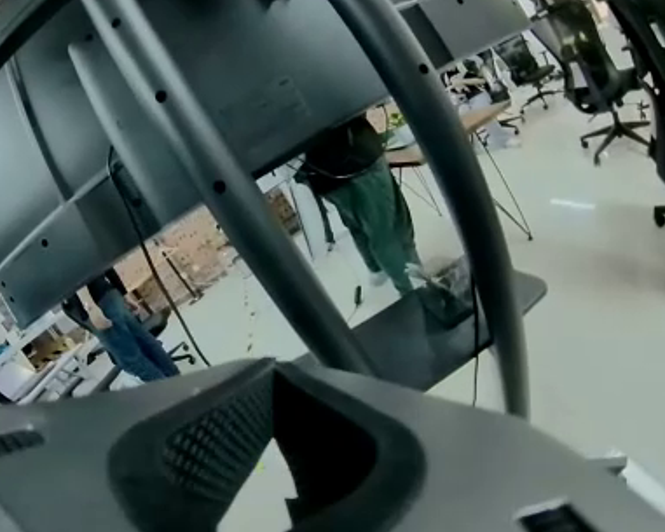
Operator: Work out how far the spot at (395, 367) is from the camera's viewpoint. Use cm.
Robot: Maybe 46.2 cm.
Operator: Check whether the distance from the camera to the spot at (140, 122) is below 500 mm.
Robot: Yes.
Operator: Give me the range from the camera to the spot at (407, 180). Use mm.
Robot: Close to 2488 mm.
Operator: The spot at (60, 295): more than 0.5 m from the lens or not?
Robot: No.
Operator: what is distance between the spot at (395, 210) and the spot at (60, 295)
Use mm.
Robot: It comes to 1276 mm.
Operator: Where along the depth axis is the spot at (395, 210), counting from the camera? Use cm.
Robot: 128.0 cm, roughly.
